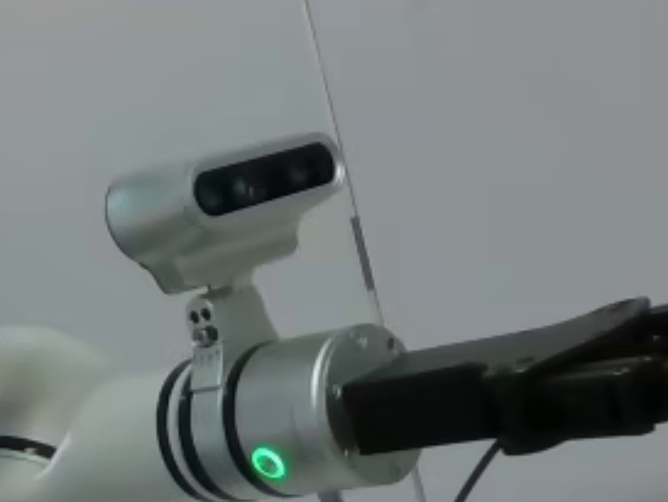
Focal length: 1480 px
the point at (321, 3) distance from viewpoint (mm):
855
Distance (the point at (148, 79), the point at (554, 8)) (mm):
238
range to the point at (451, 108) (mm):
866
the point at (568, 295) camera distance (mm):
881
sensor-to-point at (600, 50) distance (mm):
870
